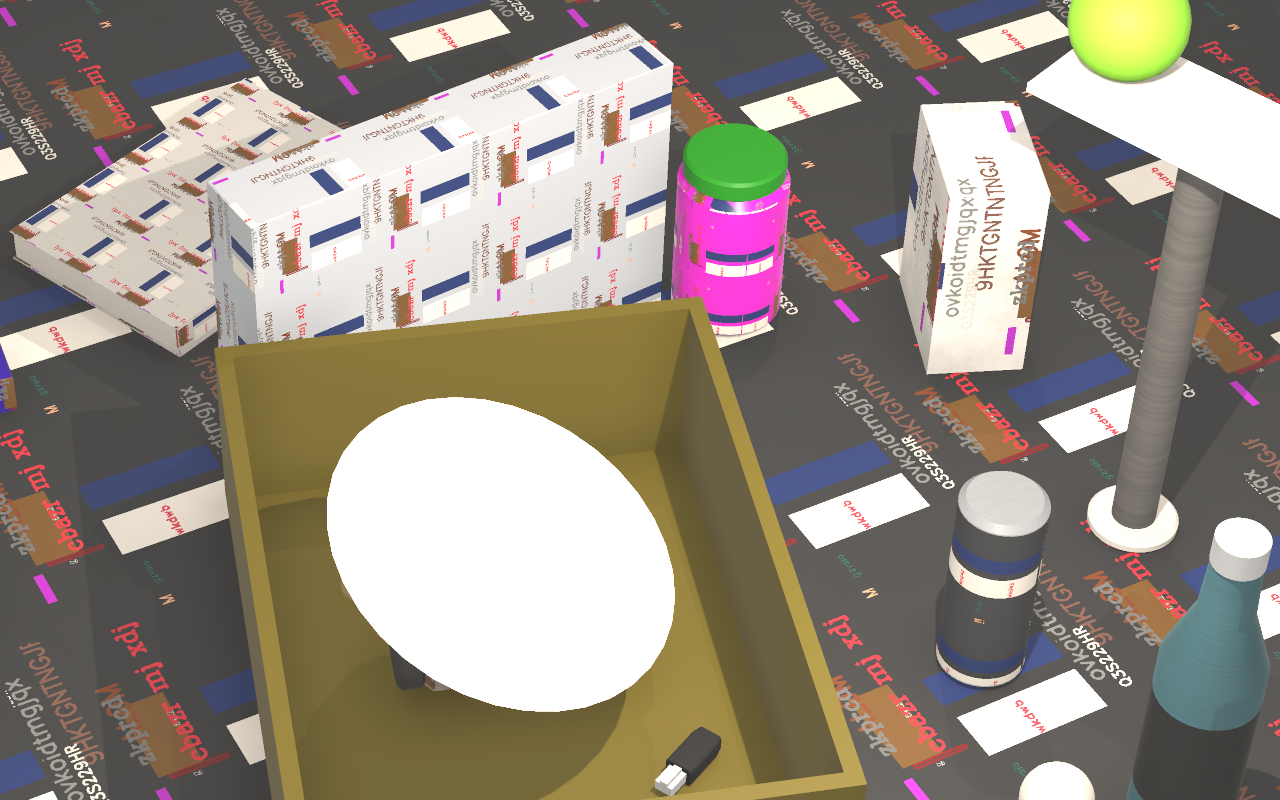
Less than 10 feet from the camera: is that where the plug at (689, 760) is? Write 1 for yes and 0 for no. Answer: 1
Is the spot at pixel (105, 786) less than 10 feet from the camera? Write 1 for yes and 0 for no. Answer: 1
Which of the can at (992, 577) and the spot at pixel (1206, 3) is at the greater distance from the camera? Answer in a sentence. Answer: The farther one is the spot at pixel (1206, 3).
